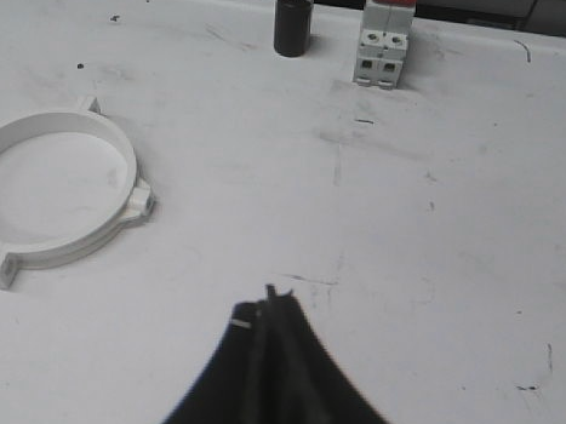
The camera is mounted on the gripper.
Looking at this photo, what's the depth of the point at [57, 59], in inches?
Around 18.9 in
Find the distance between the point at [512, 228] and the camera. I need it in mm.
Around 411 mm
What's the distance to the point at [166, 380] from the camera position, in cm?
Around 33.9 cm
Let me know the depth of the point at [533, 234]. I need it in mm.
Around 409 mm
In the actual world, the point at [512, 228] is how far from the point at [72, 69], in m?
Around 0.354 m
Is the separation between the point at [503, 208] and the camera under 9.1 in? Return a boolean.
False
